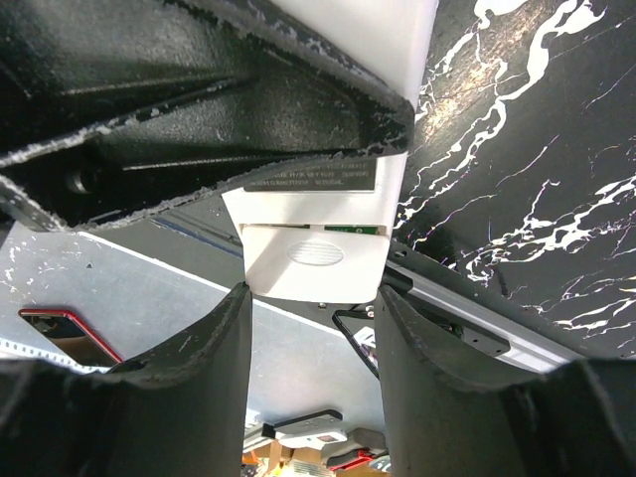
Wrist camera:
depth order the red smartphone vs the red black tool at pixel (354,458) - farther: red black tool
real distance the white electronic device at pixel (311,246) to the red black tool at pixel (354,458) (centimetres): 72.2
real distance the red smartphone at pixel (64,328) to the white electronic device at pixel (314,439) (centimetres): 50.1
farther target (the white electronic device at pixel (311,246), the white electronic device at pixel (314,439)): white electronic device at pixel (314,439)
